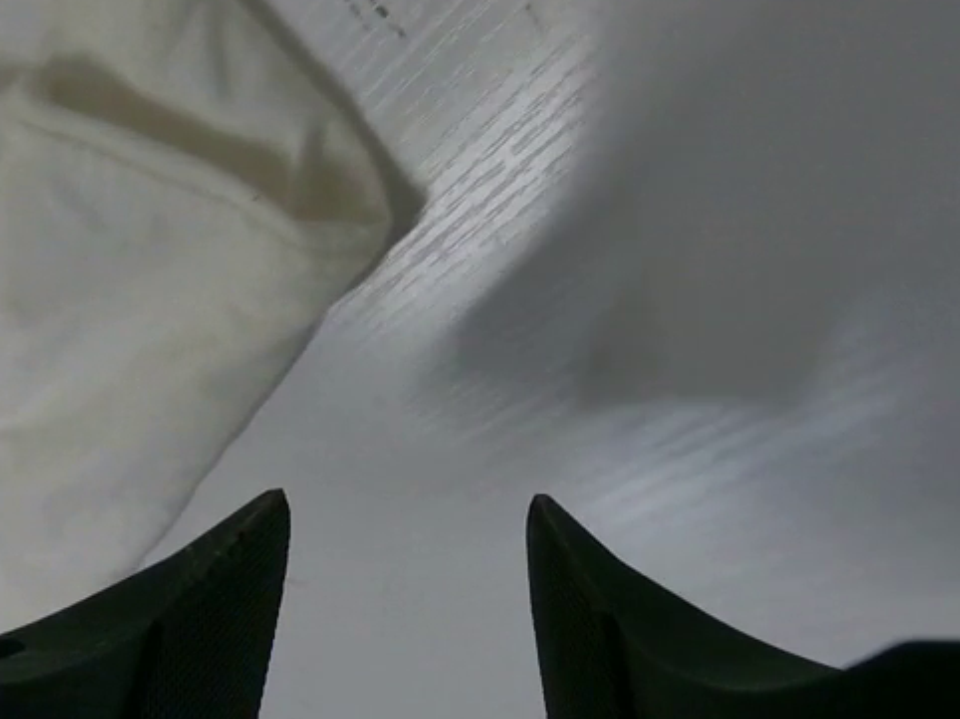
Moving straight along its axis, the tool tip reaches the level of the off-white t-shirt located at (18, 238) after 8 centimetres.
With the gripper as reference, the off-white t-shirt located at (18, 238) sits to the left.
